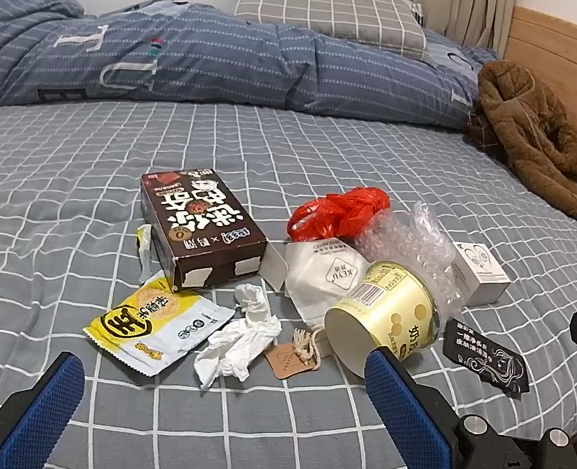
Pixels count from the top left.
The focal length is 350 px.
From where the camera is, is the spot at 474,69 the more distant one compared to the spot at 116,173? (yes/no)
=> Yes.
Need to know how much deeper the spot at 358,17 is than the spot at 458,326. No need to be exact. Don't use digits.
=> Five hundred ninety-four millimetres.
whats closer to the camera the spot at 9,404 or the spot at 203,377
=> The spot at 9,404.
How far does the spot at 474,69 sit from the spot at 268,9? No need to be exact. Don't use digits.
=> Seven hundred fifty-one millimetres.
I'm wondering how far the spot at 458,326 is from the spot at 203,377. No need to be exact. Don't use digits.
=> Two hundred sixty-six millimetres.
